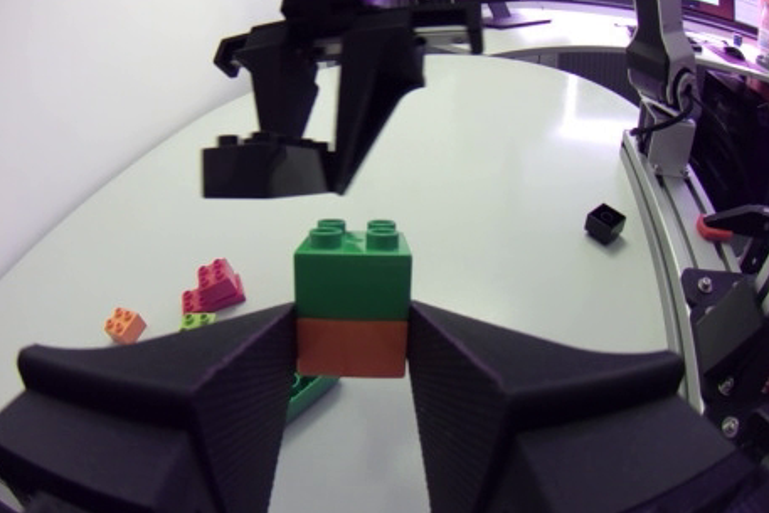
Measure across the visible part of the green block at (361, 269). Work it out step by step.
Actual size ≈ 3.1 cm
Opposite edges: (295, 269), (411, 269)
Size in the image = 411 - 295 = 116 px
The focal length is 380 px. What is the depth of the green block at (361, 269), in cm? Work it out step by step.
Distance from the camera = focal length × actual size / size in the image = 380 × 3.1 / 116 = 10.2 cm
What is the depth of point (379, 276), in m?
0.100
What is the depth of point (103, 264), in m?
0.430
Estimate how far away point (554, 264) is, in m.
0.305
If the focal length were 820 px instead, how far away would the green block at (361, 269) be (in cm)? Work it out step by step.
Distance from the camera = focal length × actual size / size in the image = 820 × 3.1 / 116 = 21.9 cm
